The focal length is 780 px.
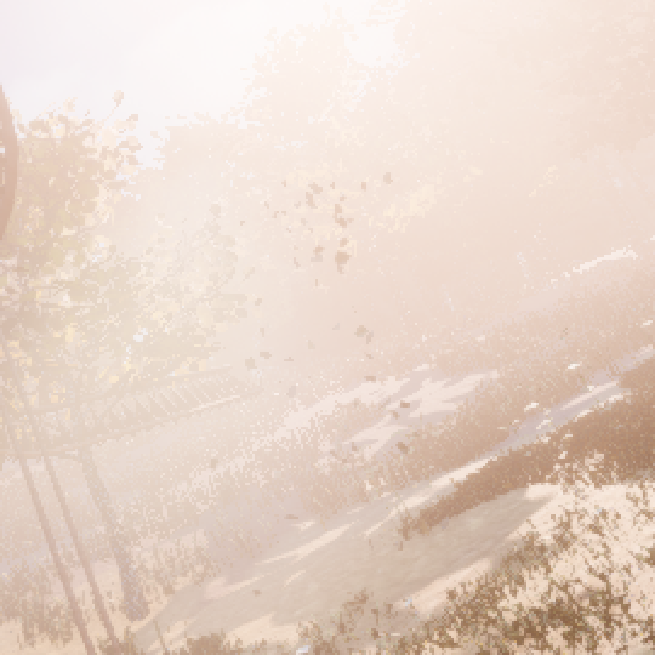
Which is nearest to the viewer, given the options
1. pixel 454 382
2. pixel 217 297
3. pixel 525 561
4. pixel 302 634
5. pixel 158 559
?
pixel 525 561

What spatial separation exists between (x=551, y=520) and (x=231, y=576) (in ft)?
53.3

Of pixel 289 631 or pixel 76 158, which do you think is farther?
pixel 76 158

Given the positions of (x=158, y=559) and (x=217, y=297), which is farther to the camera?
(x=158, y=559)

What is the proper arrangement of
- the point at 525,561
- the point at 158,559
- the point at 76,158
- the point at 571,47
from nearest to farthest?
the point at 525,561
the point at 76,158
the point at 158,559
the point at 571,47

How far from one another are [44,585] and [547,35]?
45.9 metres

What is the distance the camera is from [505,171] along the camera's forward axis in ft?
213

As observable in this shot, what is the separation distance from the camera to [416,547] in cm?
2198

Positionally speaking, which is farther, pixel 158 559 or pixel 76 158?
pixel 158 559

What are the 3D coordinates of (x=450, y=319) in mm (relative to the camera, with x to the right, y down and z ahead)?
(9578, -1367, 67560)

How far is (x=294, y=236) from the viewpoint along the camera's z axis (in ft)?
211

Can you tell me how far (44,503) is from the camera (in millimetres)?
58644

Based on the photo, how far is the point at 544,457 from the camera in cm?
2230

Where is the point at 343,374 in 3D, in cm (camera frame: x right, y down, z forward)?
(80, 301, 6211)

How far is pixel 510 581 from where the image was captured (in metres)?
15.4

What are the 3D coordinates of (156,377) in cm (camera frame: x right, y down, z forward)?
(-787, 207, 3580)

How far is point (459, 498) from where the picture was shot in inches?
925

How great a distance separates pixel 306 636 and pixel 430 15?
4873 centimetres

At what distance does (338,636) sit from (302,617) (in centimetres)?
104

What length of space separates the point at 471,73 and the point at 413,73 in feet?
21.4

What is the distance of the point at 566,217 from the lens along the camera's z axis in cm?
6505

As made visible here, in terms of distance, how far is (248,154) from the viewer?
212ft

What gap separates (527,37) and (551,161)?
3047cm
